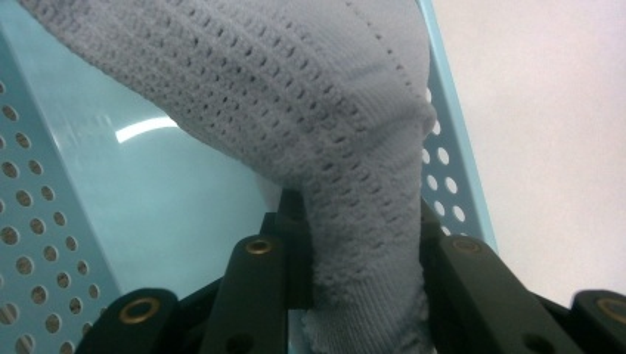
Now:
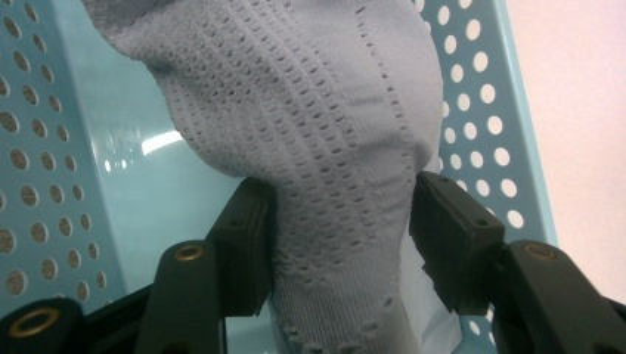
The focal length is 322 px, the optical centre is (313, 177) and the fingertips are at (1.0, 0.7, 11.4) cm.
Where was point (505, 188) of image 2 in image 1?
[449, 185]
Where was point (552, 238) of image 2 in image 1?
[489, 231]
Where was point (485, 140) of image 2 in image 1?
[429, 139]
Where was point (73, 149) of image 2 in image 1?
[37, 154]
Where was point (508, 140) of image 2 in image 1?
[446, 141]
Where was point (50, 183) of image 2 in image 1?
[16, 190]
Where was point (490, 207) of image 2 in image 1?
[440, 201]
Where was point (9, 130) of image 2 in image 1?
out of view
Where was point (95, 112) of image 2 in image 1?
[54, 114]
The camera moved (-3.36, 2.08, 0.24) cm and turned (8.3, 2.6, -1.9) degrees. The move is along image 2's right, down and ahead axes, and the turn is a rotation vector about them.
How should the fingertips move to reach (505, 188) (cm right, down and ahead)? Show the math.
In image 1: (449, 185)
Lens distortion: small
With the camera's turn undone = (449, 185) rotated by (-8.3, -2.6, 1.9) degrees = (433, 236)
Disparity in x = 433 - 505 = -72 px
Pixels from centre = 433 - 313 = 120 px
Depth = (focal length · move right - pixels from centre · move ahead) / disparity = (322 · (-3.36) - 120 · 0.24) / (-72) = (-1081.92 - 28.8) / (-72) = -1110.72 / (-72) = 15.4 cm
Right of the camera = (x - centre x) · depth / focal length = (505 - 313) · 15.4 / 322 = 9.2 cm
Down from the camera = (y - centre y) · depth / focal length = (188 - 177) · 15.4 / 322 = 0.5 cm
From the fingertips = (right, down, depth) - fingertips = (9.2, 0.5, 15.4) - (1.0, 0.7, 11.4) = (8.2, -0.2, 4.0) cm
Would closing now pinch that exact spot? no
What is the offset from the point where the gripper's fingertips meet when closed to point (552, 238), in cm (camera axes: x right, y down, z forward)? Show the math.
In image 1: (489, 231)
Lens distortion: small
With the camera's turn undone = (489, 231) rotated by (-8.3, -2.6, 1.9) degrees = (474, 284)
Disparity in x = 474 - 552 = -78 px
Pixels from centre = 474 - 313 = 161 px
Depth = (focal length · move right - pixels from centre · move ahead) / disparity = (322 · (-3.36) - 161 · 0.24) / (-78) = (-1081.92 - 38.64) / (-78) = -1120.56 / (-78) = 14.4 cm
Right of the camera ≈ 10.9 cm
Down from the camera ≈ 2.8 cm
From the fingertips = (right, down, depth) - fingertips = (10.9, 2.8, 14.4) - (1.0, 0.7, 11.4) = (9.9, 2.1, 3.0) cm
Would closing now pinch that exact spot? no
